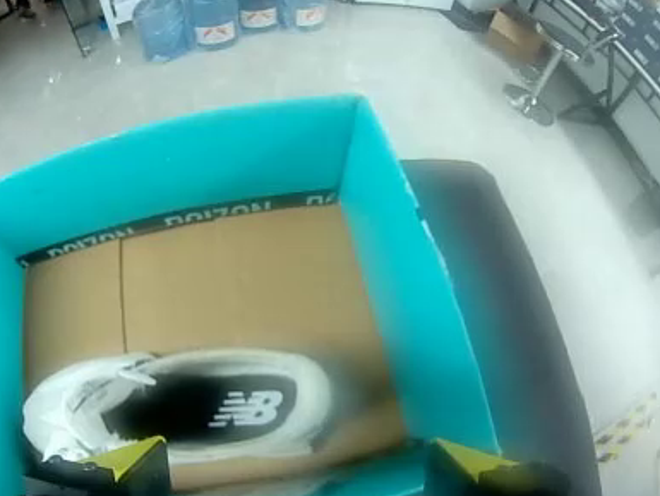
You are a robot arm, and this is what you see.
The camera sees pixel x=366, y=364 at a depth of 33 cm.
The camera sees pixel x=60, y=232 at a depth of 31 cm.
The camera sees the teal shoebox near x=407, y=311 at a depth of 28 cm.
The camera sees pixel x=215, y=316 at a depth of 34 cm.
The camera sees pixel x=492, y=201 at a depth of 46 cm.
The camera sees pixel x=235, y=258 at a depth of 37 cm.
